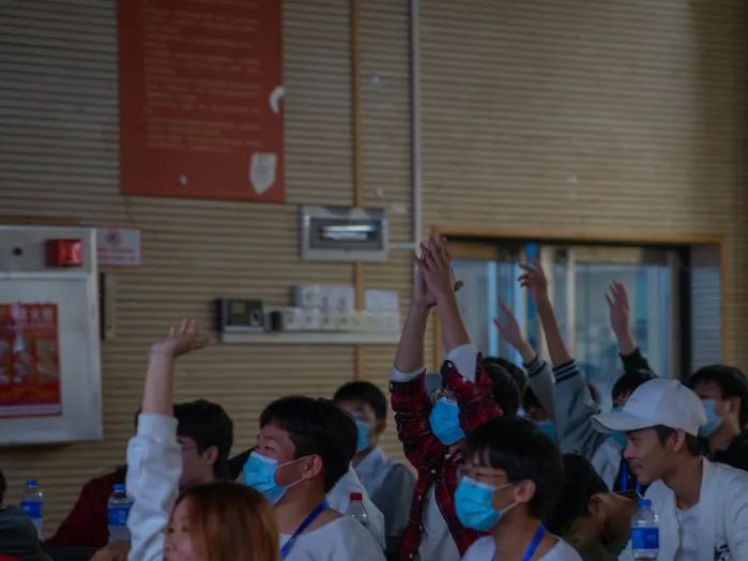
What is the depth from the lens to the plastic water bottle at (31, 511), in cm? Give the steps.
Opposite edges: (38, 482), (38, 536)
Physical size across the view ≈ 24.6 cm
Size in the image = 536 − 482 = 54 px
Focal length ≈ 1620 px
Distance from the camera = focal length × physical size / size in the image = 1620 × 24.6 / 54 = 738.0 cm
